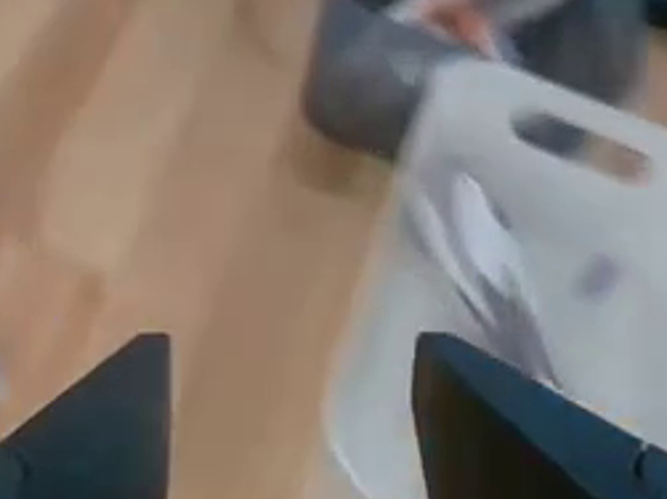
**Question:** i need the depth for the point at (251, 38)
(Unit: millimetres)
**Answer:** 447 millimetres

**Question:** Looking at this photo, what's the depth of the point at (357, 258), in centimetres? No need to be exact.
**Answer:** 38 centimetres

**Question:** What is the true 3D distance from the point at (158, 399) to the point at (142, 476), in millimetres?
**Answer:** 10 millimetres

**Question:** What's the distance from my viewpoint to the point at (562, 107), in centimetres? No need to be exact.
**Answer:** 35 centimetres

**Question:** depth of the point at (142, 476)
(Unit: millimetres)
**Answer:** 79 millimetres

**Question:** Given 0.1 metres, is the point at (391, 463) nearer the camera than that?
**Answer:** no

